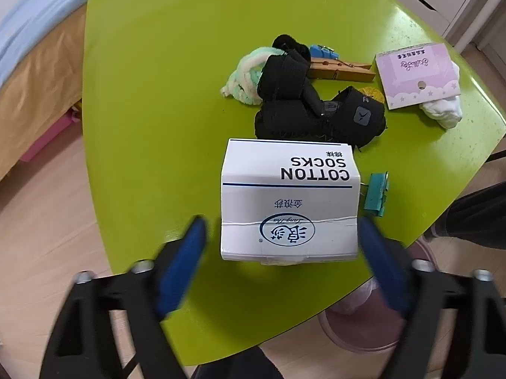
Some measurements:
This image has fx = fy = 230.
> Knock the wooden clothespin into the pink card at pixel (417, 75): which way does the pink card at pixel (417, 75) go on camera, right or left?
Right
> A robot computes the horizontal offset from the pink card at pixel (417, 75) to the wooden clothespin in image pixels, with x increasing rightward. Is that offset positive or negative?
Negative
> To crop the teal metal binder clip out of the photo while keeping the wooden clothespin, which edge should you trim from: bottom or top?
Bottom
